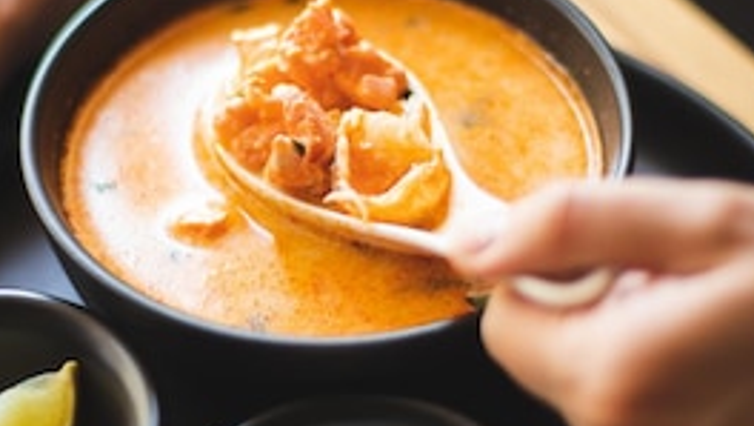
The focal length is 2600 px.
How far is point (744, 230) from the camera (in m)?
0.608
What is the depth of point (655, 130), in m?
0.782
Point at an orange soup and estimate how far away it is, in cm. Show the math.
Location: (284, 258)
Edges: (67, 213), (581, 98)
Apparent span = √((581 - 67)² + (213 - 98)²) = 527 px
Real span ≈ 15.4 cm
Distance from the camera = focal length × real span / apparent span = 2600 × 15.4 / 527 = 76.0 cm
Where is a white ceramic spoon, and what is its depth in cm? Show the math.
Location: (409, 233)
Edges: (204, 141), (612, 281)
Apparent span = √((612 - 204)² + (281 - 141)²) = 431 px
Real span ≈ 11.8 cm
Distance from the camera = focal length × real span / apparent span = 2600 × 11.8 / 431 = 71.2 cm
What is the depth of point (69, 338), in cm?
68.7
